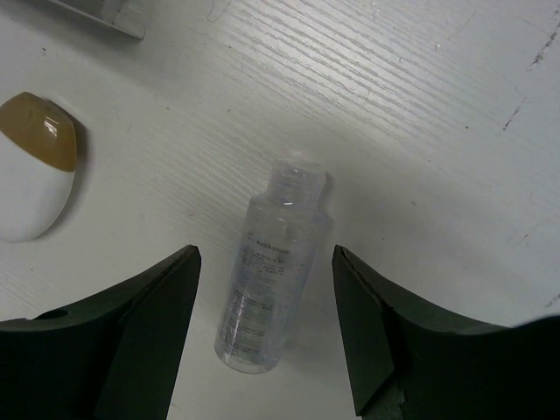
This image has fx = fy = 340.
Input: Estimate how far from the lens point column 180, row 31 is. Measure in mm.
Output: around 186 millimetres
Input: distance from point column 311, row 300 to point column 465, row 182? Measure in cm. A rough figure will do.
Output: around 11 centimetres
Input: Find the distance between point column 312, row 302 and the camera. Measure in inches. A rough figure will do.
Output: around 8 inches
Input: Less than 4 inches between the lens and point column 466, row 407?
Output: yes
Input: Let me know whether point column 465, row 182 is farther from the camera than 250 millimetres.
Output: no
